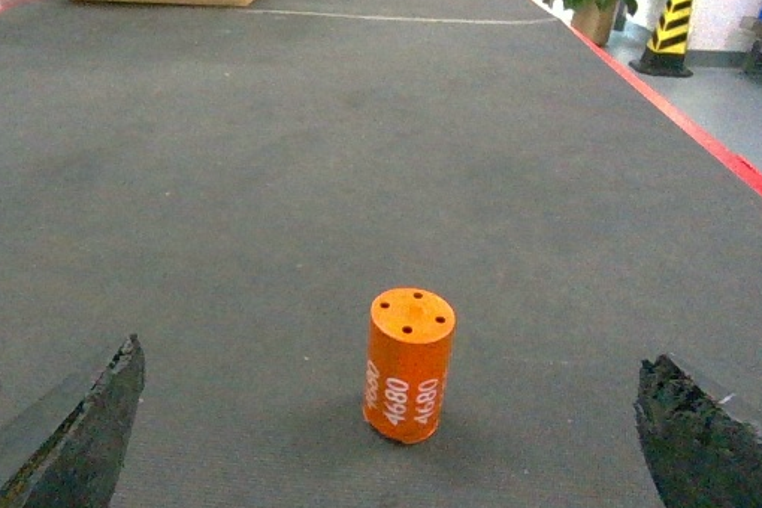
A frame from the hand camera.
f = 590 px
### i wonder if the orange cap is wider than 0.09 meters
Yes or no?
No

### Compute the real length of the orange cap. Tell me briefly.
I'd put the orange cap at 0.088 meters.

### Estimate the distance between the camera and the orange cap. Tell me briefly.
Approximately 0.307 meters.

